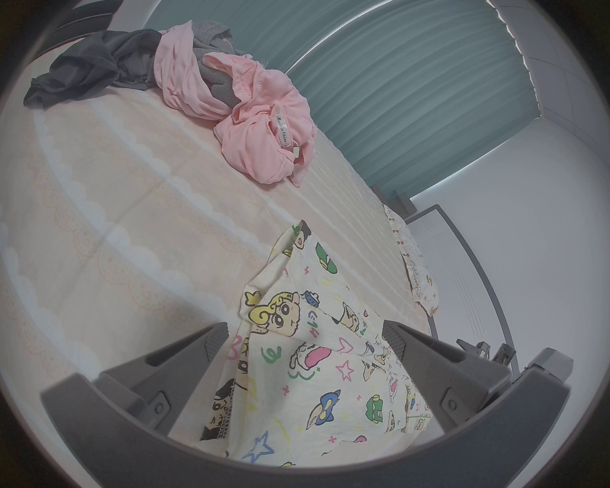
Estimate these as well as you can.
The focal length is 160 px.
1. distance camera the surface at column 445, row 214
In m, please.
1.148 m.
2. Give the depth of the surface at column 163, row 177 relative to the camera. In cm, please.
12.0 cm.
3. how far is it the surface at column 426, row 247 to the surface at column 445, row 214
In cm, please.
38.8 cm.
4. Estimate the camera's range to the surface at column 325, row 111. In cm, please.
108.5 cm.
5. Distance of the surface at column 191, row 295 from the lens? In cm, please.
10.3 cm.
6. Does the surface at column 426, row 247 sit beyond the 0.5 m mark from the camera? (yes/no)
Yes.
